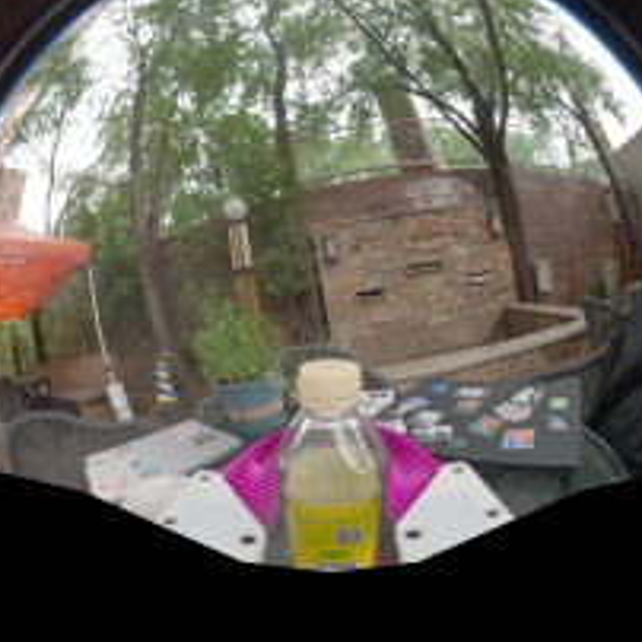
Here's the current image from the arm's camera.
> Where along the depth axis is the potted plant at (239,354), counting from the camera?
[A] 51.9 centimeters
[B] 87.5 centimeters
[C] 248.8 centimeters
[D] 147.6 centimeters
[A] 51.9 centimeters
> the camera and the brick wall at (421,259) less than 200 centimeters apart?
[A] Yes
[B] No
[B] No
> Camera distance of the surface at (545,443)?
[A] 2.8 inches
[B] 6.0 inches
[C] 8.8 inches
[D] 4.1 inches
[C] 8.8 inches
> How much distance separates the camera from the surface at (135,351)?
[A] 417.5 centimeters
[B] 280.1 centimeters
[B] 280.1 centimeters
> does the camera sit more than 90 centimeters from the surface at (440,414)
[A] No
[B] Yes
[A] No
